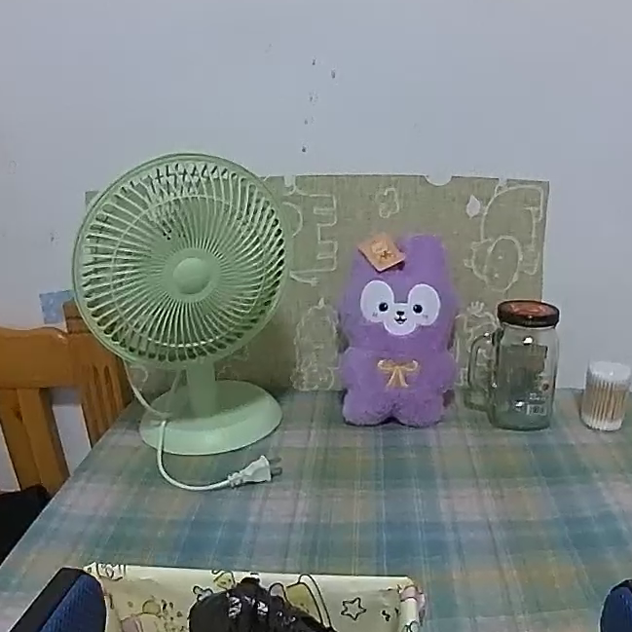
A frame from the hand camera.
how wide would u say the purple plush toy is
Use cm.
Answer:
12.7
Looking at this picture, how long is the purple plush toy in cm?
Answer:
17.9
how far the green desk fan near (177, 256) from the purple plush toy near (399, 314)
Use cm.
Answer:
26.3
Out of the green desk fan and the purple plush toy, which one is the farther away?
Answer:
purple plush toy
